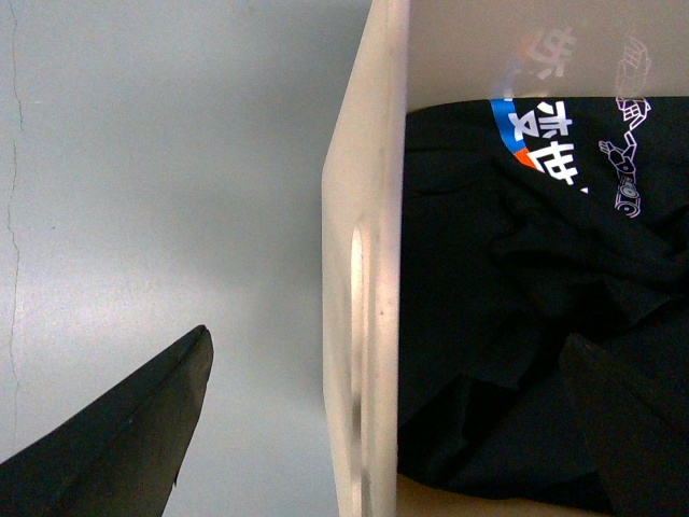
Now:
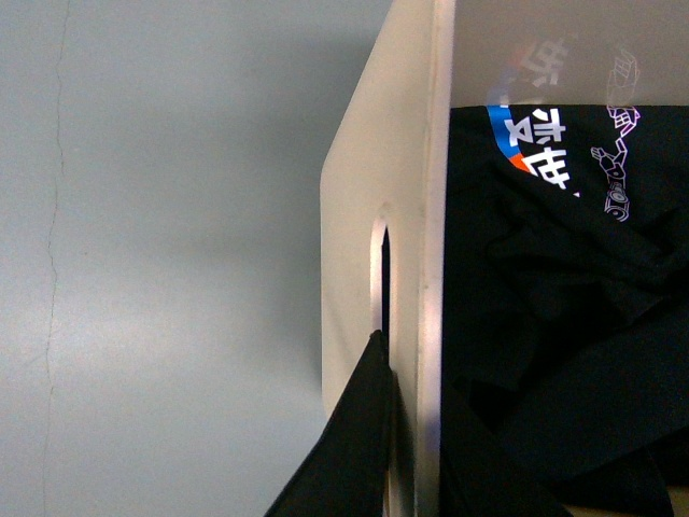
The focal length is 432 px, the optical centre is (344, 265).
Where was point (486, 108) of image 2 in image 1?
[489, 101]
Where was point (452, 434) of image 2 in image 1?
on the gripper
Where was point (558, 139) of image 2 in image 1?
[564, 133]
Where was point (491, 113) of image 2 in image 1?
[495, 107]
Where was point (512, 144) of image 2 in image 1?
[518, 139]
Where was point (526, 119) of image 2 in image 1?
[531, 112]
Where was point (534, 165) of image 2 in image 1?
[540, 160]
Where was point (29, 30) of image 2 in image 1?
out of view
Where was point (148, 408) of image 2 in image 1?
hidden
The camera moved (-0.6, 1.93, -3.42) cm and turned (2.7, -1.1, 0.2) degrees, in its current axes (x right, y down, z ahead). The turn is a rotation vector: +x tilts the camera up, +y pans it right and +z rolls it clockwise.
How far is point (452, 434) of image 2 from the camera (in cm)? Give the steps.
Match in image 1: it moves with the camera, so can't triangulate
Depth by eye ≈ 6.8 cm
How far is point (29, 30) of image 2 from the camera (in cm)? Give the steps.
Match in image 1: out of view, so can't triangulate
Depth by eye ≈ 30.6 cm
